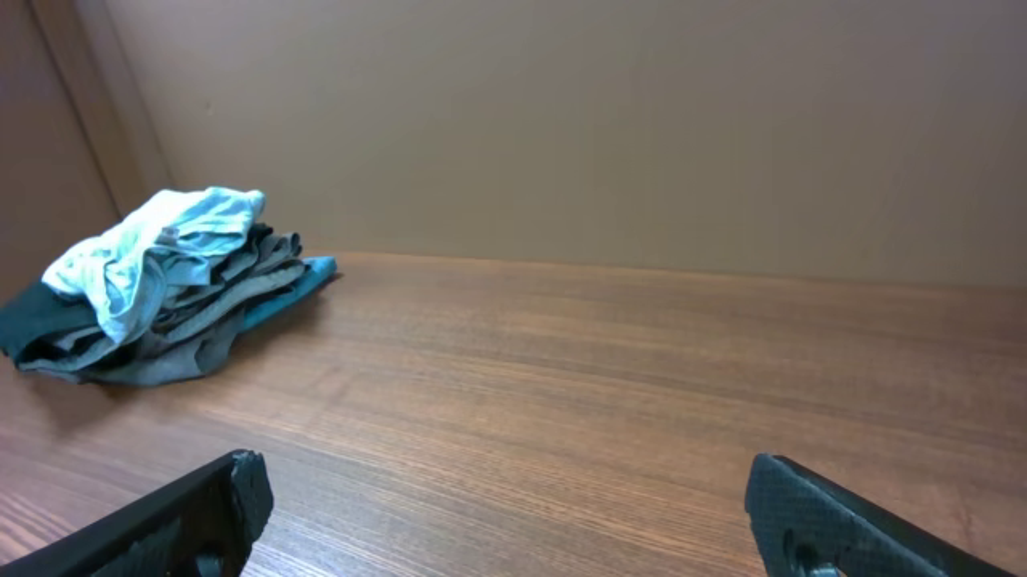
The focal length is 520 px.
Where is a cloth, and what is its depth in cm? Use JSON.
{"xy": [177, 238], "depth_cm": 52.4}
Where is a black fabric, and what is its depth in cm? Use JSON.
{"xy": [37, 314], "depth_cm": 49.1}
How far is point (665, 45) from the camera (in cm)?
50.5
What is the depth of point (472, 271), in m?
0.68
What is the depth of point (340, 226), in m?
0.82
